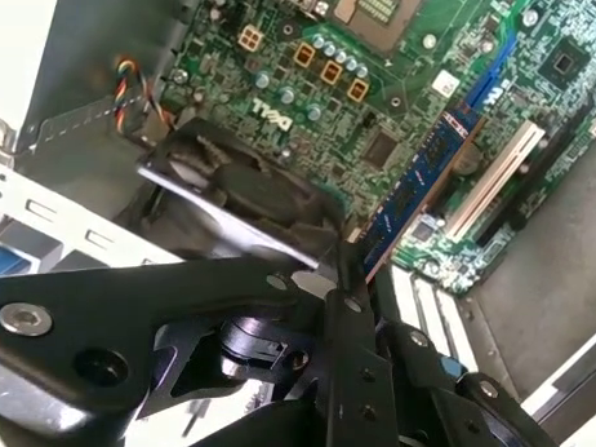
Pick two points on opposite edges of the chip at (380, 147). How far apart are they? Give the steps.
Real size ≈ 2.0 cm
Edge pixels: (372, 163), (388, 136)
Size in pixels = √((388 − 372)² + (163 − 136)²) = 31 px
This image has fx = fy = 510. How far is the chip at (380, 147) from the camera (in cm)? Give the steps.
Distance = focal length × real size / size in pixels = 510 × 2.0 / 31 = 32.9 cm
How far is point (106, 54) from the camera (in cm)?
22.2
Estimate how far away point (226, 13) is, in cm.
28.7
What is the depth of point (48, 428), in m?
0.066
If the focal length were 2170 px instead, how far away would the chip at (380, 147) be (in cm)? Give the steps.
Distance = focal length × real size / size in pixels = 2170 × 2.0 / 31 = 140.0 cm
